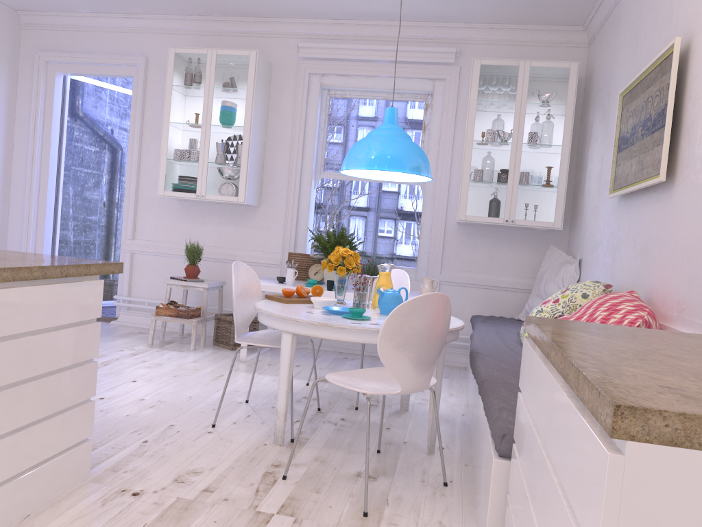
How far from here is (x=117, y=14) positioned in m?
5.72

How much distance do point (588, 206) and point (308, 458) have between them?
114 inches

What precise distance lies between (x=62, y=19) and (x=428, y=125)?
12.1ft

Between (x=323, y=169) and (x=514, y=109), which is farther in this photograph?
(x=323, y=169)

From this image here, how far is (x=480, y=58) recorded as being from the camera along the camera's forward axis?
486 cm

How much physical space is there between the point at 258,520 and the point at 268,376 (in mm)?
2162

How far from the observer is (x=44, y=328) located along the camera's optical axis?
6.70 ft

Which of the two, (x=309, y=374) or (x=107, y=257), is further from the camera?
(x=107, y=257)

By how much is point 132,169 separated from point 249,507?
4331mm

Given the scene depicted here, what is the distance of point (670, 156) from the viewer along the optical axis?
110 inches

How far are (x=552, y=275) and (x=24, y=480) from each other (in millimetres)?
3919

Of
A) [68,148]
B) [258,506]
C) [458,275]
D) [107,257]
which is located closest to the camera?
[258,506]

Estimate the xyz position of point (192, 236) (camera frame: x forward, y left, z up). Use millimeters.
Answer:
(5732, 1496, 255)

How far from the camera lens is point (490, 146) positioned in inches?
191

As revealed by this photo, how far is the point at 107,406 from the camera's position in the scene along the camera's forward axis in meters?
3.29

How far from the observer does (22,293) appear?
192 centimetres

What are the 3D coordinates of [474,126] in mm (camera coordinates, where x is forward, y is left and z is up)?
(4872, -986, 1096)

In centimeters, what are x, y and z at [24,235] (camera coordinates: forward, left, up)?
(600, 322, 28)

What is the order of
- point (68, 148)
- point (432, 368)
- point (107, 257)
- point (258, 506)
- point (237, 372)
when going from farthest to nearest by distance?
point (107, 257) > point (68, 148) > point (237, 372) > point (432, 368) > point (258, 506)

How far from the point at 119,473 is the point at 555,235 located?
396 centimetres

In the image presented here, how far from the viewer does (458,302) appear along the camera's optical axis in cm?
532

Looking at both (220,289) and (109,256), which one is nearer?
(220,289)

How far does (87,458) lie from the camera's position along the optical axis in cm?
237
